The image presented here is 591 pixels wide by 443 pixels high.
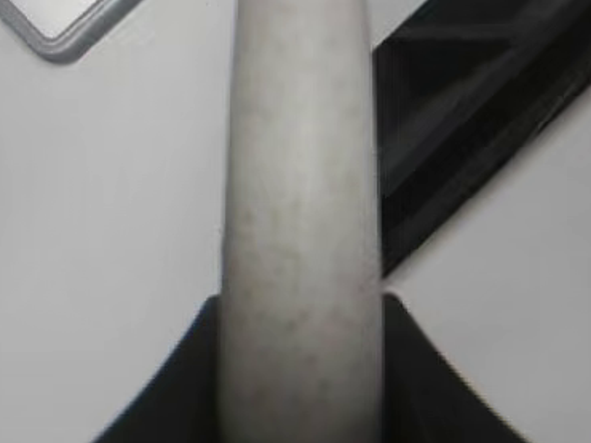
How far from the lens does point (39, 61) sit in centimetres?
34.4

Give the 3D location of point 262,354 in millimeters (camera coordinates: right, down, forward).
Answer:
(-3, 14, 84)

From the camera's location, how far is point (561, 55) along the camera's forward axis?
0.24 metres

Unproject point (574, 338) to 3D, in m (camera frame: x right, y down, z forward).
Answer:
(0.131, 0.055, 0.368)

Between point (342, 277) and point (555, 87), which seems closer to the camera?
point (342, 277)

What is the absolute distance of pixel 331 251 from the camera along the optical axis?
0.09m

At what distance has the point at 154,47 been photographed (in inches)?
13.68

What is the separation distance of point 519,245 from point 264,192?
298 millimetres

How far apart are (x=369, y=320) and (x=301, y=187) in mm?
17

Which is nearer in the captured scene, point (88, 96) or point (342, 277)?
point (342, 277)

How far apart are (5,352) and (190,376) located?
28.7 cm

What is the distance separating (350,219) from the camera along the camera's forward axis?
87 millimetres

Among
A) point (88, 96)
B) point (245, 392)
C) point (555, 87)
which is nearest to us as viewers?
point (245, 392)

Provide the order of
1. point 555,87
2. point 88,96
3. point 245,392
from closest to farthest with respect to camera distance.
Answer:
point 245,392
point 555,87
point 88,96

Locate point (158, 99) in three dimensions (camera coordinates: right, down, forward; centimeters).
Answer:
(-6.1, -5.4, 34.9)

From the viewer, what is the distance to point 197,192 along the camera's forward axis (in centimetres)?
35.3

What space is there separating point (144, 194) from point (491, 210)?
159 millimetres

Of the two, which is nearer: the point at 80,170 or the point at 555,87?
the point at 555,87

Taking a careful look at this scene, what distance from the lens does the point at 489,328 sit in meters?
0.36

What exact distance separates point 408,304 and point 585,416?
0.10 m

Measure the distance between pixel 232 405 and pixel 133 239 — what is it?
274mm

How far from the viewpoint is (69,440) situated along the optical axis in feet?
1.17

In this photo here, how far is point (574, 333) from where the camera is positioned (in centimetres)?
36.8
